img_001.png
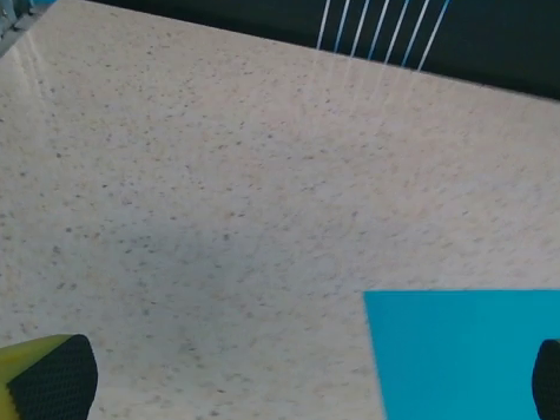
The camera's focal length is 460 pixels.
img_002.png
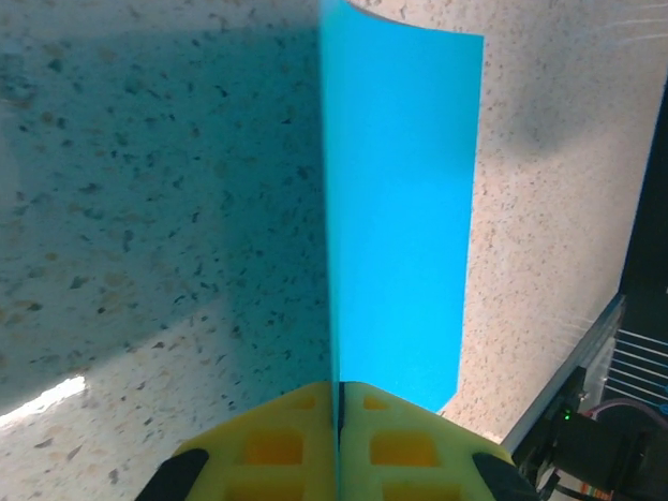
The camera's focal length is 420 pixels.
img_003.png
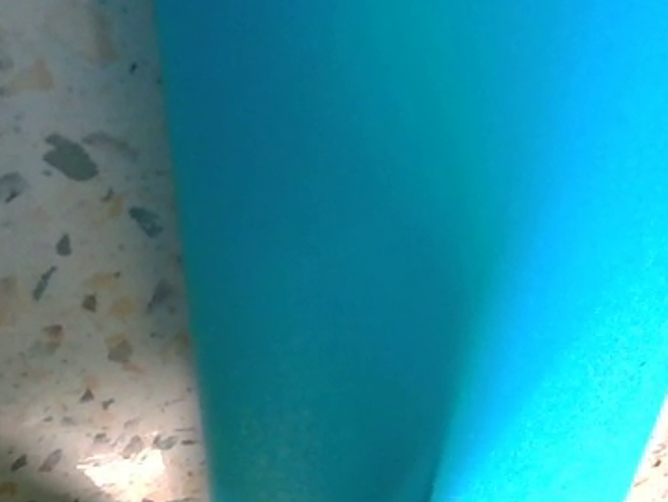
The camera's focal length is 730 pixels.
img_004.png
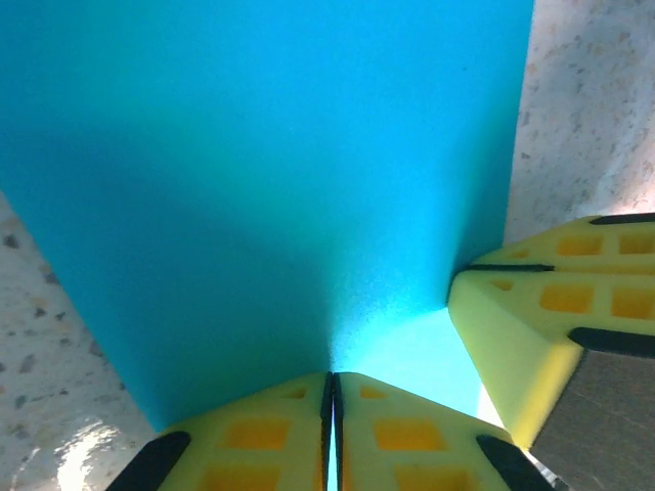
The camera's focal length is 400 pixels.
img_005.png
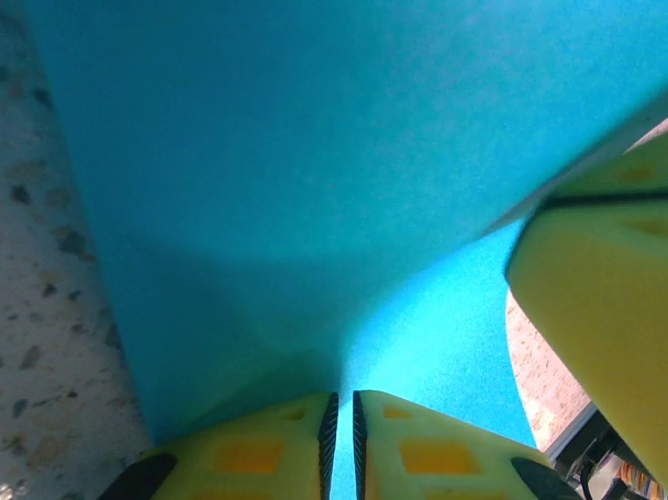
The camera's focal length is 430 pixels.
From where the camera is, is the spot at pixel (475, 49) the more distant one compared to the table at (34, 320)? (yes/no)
Yes
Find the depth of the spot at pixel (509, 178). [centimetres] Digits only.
9.9
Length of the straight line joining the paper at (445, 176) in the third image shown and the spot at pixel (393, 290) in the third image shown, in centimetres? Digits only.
1.4
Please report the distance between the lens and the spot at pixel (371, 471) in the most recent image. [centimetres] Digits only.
6.1
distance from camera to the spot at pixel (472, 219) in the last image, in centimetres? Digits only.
9.7
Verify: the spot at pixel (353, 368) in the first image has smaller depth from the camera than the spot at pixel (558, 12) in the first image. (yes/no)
Yes
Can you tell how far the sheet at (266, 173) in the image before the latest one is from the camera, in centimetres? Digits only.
6.4
